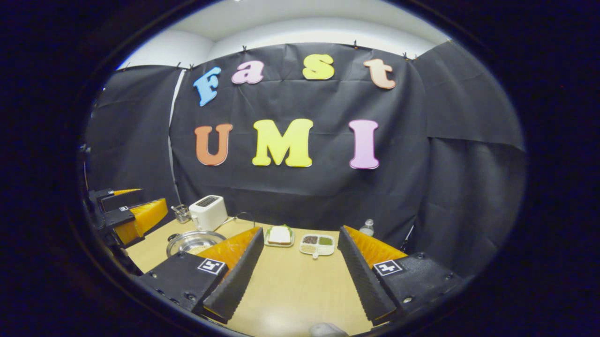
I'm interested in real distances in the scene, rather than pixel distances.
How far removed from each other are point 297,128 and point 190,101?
93.4 centimetres

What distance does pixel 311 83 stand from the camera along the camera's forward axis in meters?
0.776

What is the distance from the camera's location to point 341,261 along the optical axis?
1.676ft

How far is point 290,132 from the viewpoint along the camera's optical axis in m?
0.849

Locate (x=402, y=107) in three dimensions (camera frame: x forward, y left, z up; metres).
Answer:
(0.679, -0.611, 0.445)

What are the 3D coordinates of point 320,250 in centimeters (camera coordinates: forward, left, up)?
(58.2, -8.4, -38.8)

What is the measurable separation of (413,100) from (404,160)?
1.484 ft

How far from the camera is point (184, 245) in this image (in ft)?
1.254

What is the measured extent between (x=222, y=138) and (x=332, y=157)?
0.693m

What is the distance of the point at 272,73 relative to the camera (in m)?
0.790

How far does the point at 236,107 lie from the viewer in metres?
0.808

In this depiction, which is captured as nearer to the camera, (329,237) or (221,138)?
(329,237)

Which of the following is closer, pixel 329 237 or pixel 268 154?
pixel 329 237

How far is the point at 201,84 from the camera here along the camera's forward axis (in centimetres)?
79.7

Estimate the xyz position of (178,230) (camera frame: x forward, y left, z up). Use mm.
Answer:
(565, 673, -359)

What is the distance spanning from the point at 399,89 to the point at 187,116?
1511mm

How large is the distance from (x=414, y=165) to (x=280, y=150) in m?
0.816

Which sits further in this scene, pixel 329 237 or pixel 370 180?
pixel 370 180

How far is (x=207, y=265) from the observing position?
2.54 inches

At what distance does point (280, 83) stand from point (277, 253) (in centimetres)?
107.5

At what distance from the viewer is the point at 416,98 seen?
64.0cm
